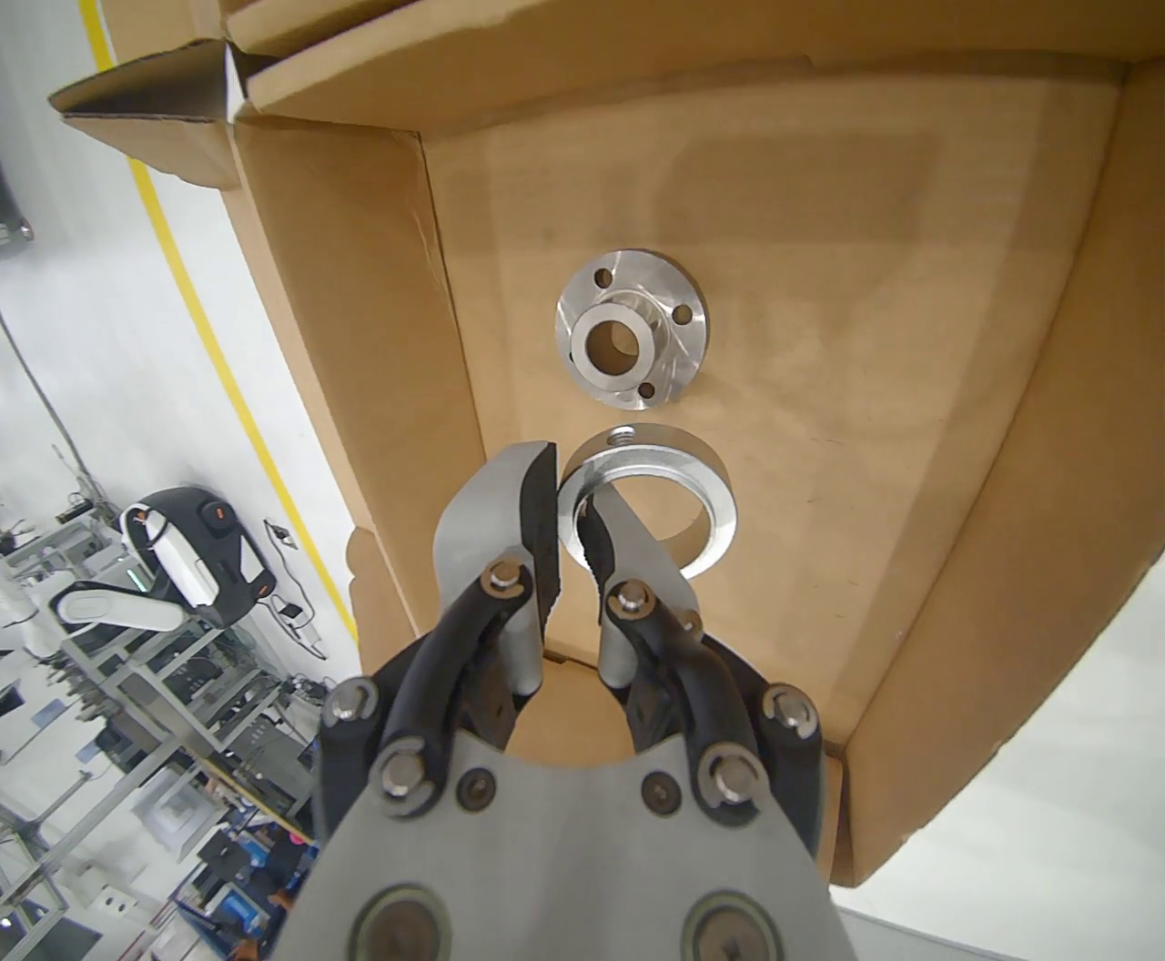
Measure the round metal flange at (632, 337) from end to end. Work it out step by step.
Physical span ≈ 5.4 cm
Edge pixels: (632, 249), (632, 409)
Apparent span = 409 − 249 = 160 px
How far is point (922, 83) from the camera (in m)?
0.09
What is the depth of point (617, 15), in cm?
7.7
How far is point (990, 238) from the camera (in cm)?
10.3
